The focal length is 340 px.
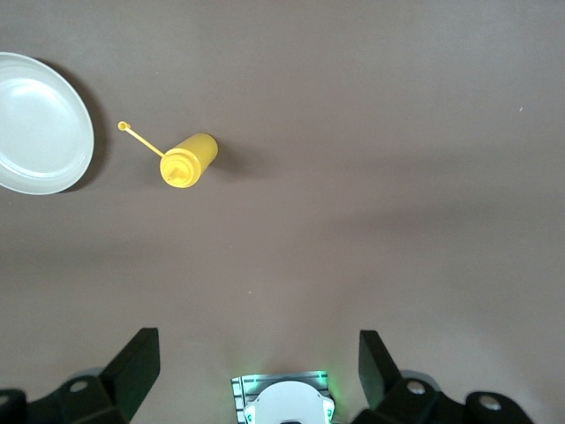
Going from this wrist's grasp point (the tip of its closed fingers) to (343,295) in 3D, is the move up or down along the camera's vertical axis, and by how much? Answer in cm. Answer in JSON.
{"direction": "down", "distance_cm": 9.1}

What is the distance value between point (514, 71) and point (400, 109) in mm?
174

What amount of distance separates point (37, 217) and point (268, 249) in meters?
0.390

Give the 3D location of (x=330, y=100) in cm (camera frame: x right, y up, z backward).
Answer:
(6.8, 16.9, -50.8)

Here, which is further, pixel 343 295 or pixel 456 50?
pixel 343 295

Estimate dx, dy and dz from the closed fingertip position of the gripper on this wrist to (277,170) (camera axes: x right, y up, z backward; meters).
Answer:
(0.000, 0.128, -0.381)

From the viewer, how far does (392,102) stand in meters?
0.512

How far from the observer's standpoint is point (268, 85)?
500 mm

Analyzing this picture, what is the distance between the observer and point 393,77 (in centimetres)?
50.0

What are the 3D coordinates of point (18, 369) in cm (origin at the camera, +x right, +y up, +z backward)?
(-52.8, -30.9, -67.2)

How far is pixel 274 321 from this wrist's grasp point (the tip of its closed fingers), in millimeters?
506

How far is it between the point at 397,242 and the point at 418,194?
0.091 m

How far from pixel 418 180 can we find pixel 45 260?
65.1 centimetres

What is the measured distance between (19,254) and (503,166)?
32.70 inches

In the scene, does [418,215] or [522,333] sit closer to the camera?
[418,215]

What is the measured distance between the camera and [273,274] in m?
0.613

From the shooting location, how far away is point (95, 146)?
20.71 inches

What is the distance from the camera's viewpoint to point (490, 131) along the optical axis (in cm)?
53.1

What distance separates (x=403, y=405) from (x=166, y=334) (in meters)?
0.639

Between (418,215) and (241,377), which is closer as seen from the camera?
(418,215)

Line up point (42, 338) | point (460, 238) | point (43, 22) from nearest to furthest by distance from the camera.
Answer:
1. point (43, 22)
2. point (460, 238)
3. point (42, 338)

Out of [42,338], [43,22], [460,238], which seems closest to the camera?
[43,22]

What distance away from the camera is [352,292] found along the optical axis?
2.067 feet

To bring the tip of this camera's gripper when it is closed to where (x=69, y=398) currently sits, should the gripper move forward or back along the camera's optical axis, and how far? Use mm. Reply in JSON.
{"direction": "back", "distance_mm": 63}

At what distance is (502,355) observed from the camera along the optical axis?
0.691 meters

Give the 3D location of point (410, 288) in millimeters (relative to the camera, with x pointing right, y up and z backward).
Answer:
(232, -138, -630)

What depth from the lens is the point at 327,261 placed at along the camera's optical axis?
60.6 cm
